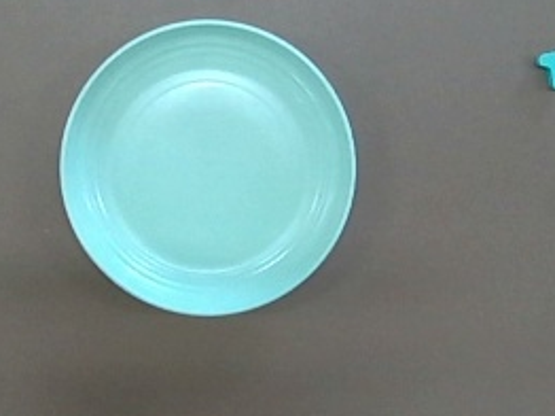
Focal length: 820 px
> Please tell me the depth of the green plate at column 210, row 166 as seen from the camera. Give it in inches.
The depth is 22.5in.
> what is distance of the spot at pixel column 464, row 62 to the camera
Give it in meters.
About 0.582m.
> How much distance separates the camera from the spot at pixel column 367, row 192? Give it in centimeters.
I'd estimate 58.8cm.
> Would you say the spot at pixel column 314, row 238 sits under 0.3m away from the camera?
No
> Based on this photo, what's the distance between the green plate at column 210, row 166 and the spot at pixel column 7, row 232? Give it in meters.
Looks like 0.151m.
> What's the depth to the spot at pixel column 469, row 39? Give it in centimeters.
About 57.9cm from the camera.
